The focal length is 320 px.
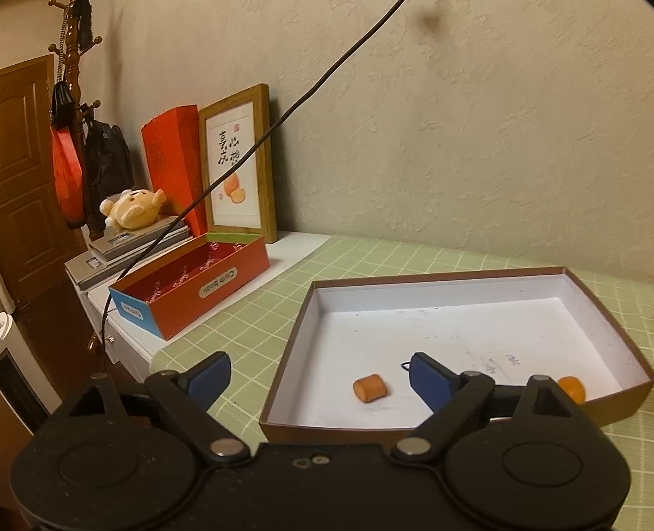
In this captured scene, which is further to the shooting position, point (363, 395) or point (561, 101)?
point (561, 101)

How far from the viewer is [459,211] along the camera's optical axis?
1.651ft

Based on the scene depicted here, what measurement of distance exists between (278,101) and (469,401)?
68.7 cm

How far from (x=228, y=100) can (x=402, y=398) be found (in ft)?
2.306

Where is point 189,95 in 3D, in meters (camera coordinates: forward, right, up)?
(0.776, -0.403, 0.509)

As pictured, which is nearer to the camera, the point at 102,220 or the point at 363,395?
the point at 363,395

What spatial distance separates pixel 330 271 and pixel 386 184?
0.203m

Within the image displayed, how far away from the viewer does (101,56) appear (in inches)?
41.22

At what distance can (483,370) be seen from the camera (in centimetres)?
25.9

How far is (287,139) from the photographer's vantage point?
2.131ft

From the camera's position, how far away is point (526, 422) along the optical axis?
0.059 meters

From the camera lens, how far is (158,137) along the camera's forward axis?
760 mm

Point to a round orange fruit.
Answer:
[572, 388]

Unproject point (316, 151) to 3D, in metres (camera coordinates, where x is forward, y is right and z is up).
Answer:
(0.623, -0.021, 0.234)

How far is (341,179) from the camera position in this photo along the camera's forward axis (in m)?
0.615

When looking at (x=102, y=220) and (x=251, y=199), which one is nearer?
(x=251, y=199)

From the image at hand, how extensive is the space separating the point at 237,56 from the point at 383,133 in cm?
42.8

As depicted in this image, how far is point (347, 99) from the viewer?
21.01 inches
